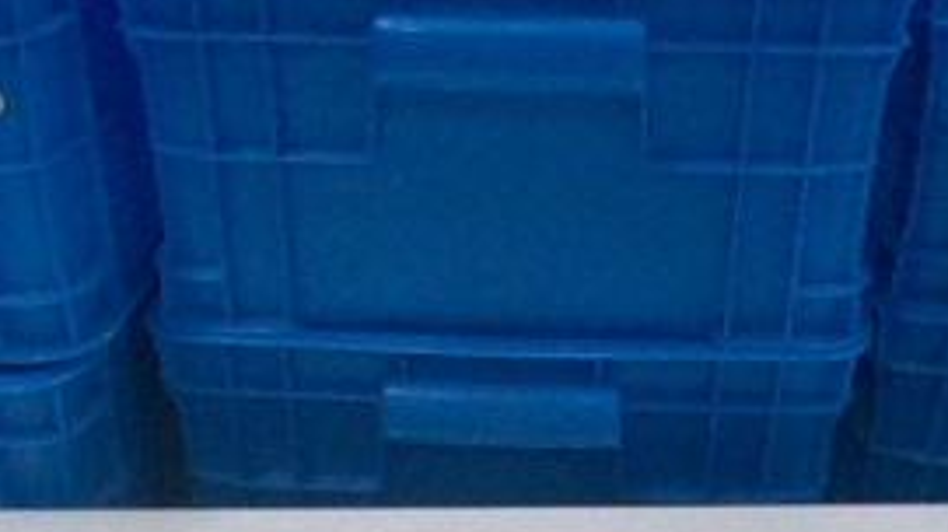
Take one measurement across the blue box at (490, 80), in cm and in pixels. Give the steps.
Physical size ≈ 28.9 cm
Edges: (145, 80), (886, 80)
Size in the image = 886 − 145 = 741 px
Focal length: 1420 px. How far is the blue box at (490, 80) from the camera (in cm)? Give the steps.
Depth = focal length × physical size ÷ size in the image = 1420 × 28.9 ÷ 741 = 55.4 cm
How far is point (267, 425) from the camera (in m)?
0.631
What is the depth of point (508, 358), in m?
0.606
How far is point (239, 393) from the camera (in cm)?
62.1
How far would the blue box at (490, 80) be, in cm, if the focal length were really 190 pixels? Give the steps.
Depth = focal length × physical size ÷ size in the image = 190 × 28.9 ÷ 741 = 7.4 cm
